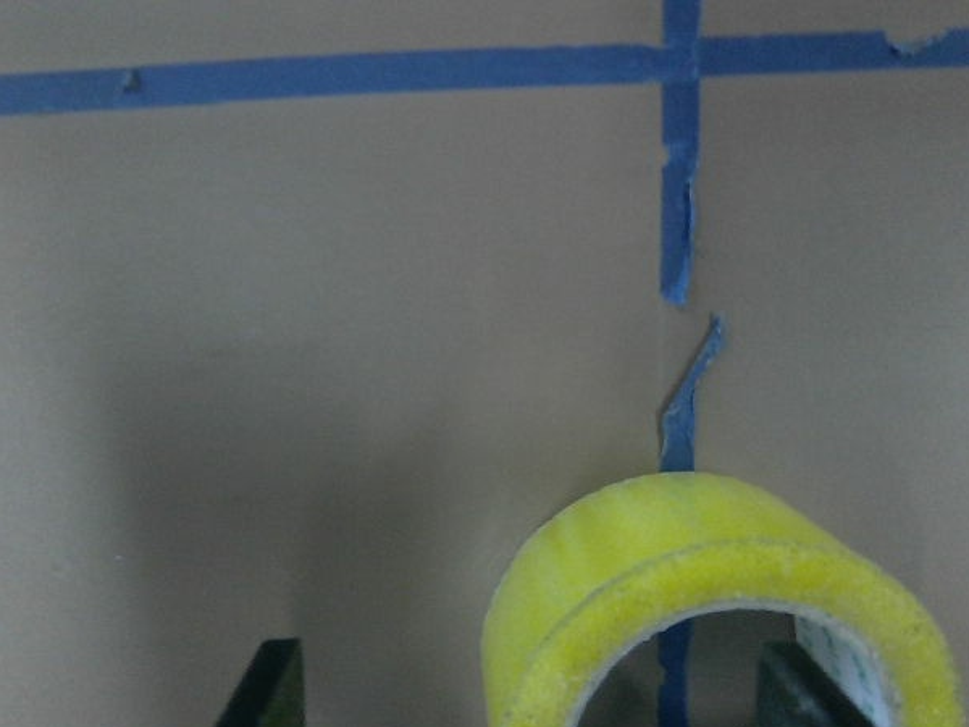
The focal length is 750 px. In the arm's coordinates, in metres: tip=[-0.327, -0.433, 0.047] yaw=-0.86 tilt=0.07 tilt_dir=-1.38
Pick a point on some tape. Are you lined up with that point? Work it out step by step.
Tape: at (658, 550)
Where the gripper would land: (508, 597)
Error right in the picture ~ 0.033 m
Error up in the picture ~ 0.018 m
Picture right, in the arm's axes = (cos(yaw), sin(yaw)) = (cos(-0.86), sin(-0.86)) = (0.652, -0.758)
Picture up, in the arm's axes = (-sin(yaw), cos(yaw)) = (0.758, 0.652)
Move = error right * picture right + error up * picture up = 0.033 * (0.652, -0.758) + 0.018 * (0.758, 0.652) = (0.035, -0.013) m
New position = tip + move = (-0.327, -0.433) + (0.035, -0.013) = (-0.292, -0.446) m
Distance to move = sqrt(0.035**2 + (-0.013)**2) = 0.037 m
Lined up (within 0.02 m)? 0.037 >= 0.02, so no
